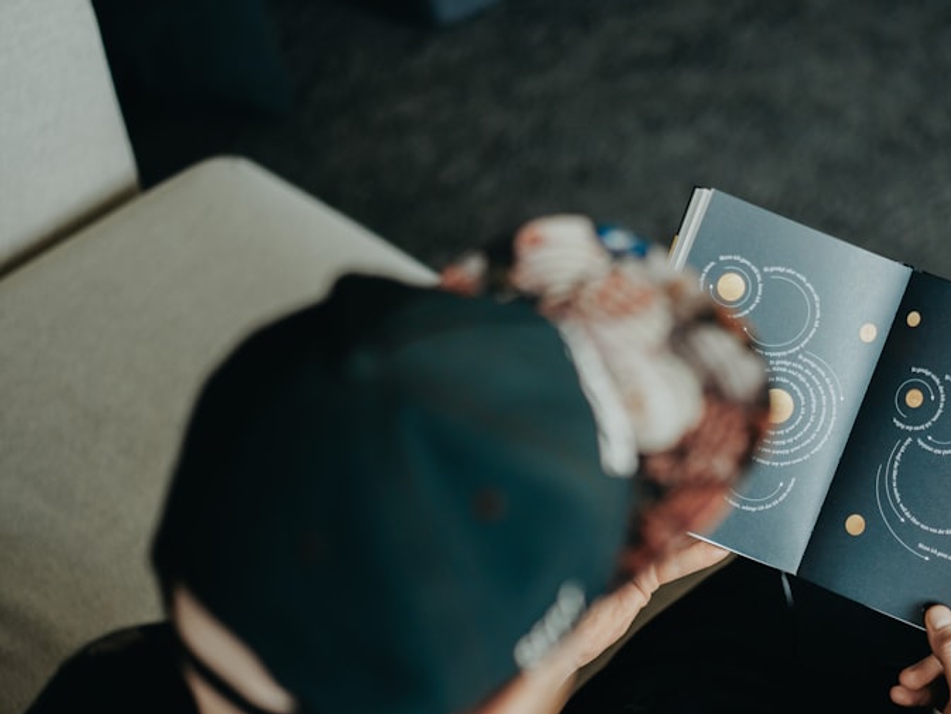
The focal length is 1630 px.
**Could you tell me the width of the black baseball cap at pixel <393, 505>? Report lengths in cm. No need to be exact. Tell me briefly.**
My estimate is 17 cm.

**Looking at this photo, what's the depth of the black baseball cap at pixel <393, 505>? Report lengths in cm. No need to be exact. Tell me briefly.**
About 63 cm from the camera.

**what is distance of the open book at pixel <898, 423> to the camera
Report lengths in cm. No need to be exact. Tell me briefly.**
Looks like 103 cm.

